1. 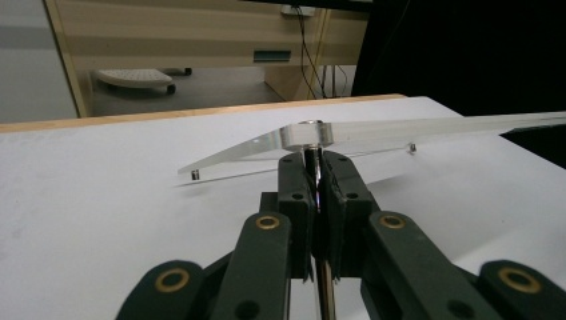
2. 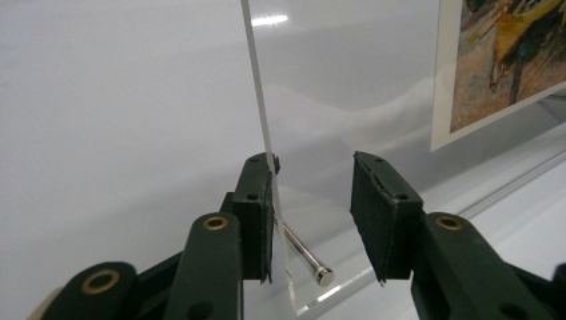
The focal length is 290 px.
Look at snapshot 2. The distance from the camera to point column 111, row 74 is 9 inches.
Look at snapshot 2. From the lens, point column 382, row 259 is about 3 inches away.
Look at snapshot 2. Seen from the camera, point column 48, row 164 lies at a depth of 7 inches.
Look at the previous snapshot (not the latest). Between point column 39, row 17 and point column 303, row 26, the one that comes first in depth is point column 39, row 17.
